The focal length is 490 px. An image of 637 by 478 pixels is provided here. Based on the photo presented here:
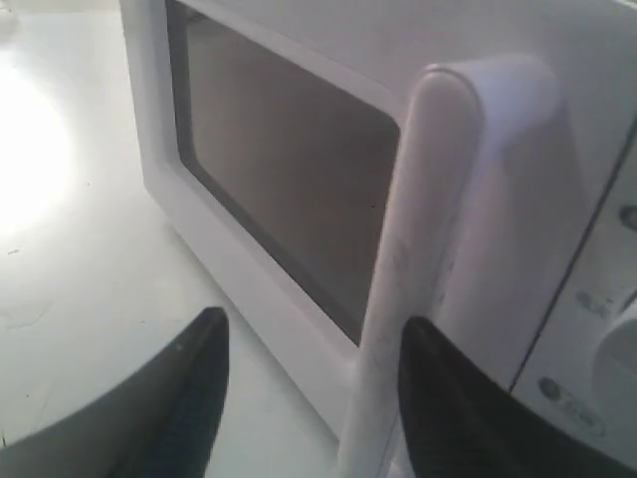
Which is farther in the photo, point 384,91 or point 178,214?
point 178,214

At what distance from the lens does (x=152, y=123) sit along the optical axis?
389 mm

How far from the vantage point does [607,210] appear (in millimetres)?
103

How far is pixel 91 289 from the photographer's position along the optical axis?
1.150 feet

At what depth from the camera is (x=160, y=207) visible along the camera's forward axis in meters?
0.41

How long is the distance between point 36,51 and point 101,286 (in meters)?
0.61

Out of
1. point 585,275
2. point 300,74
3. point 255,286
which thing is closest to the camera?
point 585,275

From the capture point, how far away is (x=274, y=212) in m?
0.28

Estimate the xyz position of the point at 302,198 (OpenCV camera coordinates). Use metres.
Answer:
(-0.008, -0.010, 0.240)

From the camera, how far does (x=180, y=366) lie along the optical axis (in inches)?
3.40

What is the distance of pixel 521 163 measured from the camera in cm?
11.6

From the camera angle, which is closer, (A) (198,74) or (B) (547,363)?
(B) (547,363)

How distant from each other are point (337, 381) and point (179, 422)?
0.17 meters

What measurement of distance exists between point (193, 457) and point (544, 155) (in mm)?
96

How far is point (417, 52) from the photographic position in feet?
0.44

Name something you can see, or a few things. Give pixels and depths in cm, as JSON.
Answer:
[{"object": "handle", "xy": [408, 280], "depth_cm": 12.6}]

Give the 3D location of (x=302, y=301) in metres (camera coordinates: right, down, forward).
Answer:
(-0.008, 0.045, 0.265)

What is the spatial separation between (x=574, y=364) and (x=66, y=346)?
292 millimetres
